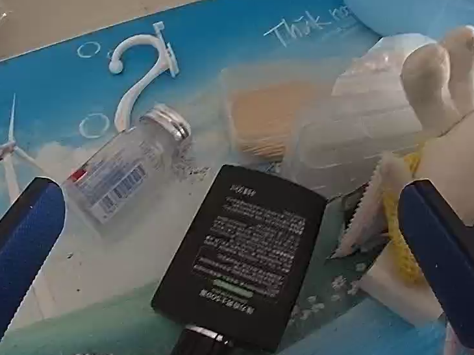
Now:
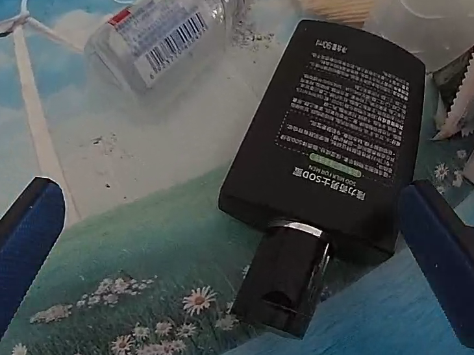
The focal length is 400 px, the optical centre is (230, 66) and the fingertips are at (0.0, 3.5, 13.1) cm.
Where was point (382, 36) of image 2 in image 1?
[288, 177]
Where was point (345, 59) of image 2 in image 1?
[252, 201]
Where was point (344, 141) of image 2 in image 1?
[242, 270]
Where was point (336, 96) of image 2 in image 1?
[241, 234]
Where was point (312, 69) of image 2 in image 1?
[225, 211]
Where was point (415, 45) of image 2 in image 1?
[318, 182]
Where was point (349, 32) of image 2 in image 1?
[260, 177]
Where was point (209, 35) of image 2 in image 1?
[150, 179]
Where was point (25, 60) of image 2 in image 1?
[14, 184]
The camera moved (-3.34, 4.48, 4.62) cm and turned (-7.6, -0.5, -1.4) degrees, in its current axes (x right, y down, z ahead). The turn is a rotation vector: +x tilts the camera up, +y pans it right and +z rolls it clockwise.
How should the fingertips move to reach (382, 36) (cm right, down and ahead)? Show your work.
In image 1: (288, 177)
Lens distortion: small
Corrected for the turn = (288, 177) rotated by (7.6, 0.5, 1.4) degrees = (288, 123)
Shift in x = 288 − 382 = -94 px
Pixels from centre = 288 − 230 = 58 px
Depth = (focal length × move right − pixels from centre × move ahead) ÷ shift = (400 × (-3.34) − 58 × 4.62) ÷ (-94) = (-1336 − 267.96) ÷ (-94) = -1603.96 ÷ (-94) = 17.1 cm
Right of the camera ≈ 6.9 cm
Down from the camera ≈ -1.4 cm
From the fingertips = (right, down, depth) − fingertips = (6.9, -1.4, 17.1) − (0.0, 3.5, 13.1) = (6.9, -4.9, 4.0) cm
Would closing now pinch that exact spot? no
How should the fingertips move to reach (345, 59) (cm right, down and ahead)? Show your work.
In image 1: (252, 201)
Lens distortion: small
Corrected for the turn = (252, 201) rotated by (7.6, 0.5, 1.4) degrees = (252, 145)
Shift in x = 252 − 345 = -93 px
Pixels from centre = 252 − 230 = 22 px
Depth = (focal length × move right − pixels from centre × move ahead) ÷ shift = (400 × (-3.34) − 22 × 4.62) ÷ (-93) = (-1336 − 101.64) ÷ (-93) = -1437.64 ÷ (-93) = 15.5 cm
Right of the camera = (x − centre x) × depth ÷ focal length = (345 − 230) × 15.5 ÷ 400 = 4.5 cm
Down from the camera = (y − centre y) × depth ÷ focal length = (59 − 66) × 15.5 ÷ 400 = -0.3 cm
From the fingertips = (right, down, depth) − fingertips = (4.5, -0.3, 15.5) − (0.0, 3.5, 13.1) = (4.5, -3.8, 2.4) cm
Would closing now pinch that exact spot? no
